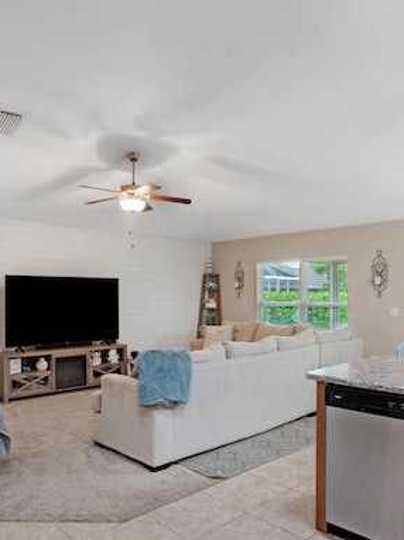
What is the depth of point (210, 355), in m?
3.877
